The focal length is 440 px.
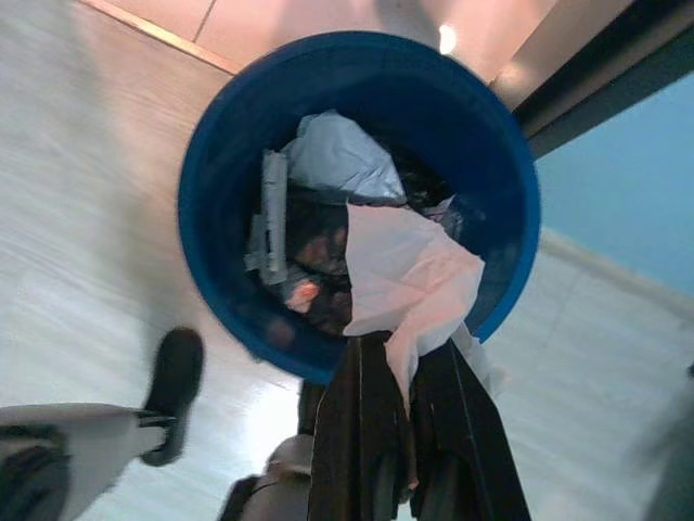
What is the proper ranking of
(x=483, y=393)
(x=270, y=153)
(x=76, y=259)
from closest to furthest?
(x=483, y=393)
(x=270, y=153)
(x=76, y=259)

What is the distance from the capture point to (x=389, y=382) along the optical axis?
0.076 m

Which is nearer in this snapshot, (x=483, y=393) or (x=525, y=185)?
(x=483, y=393)

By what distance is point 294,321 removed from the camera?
452 mm

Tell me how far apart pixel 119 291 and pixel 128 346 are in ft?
0.250

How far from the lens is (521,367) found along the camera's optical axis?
0.617 metres

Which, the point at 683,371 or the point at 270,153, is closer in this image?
the point at 270,153

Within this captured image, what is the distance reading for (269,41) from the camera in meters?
0.608

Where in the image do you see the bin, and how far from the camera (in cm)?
(216, 163), 38.8 cm

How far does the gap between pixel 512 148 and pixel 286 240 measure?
0.233 metres

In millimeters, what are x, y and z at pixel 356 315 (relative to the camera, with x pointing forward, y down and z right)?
(94, 13, 2)

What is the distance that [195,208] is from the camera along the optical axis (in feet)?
1.170

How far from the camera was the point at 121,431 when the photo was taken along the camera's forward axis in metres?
0.419

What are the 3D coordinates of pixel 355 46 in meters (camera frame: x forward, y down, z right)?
(0.348, -0.163, 0.007)

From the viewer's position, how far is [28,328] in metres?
0.591

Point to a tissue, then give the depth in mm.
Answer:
(409, 284), 90 mm

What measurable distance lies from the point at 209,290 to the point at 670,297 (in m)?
0.585

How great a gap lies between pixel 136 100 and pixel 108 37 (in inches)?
3.69

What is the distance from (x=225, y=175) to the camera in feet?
1.360
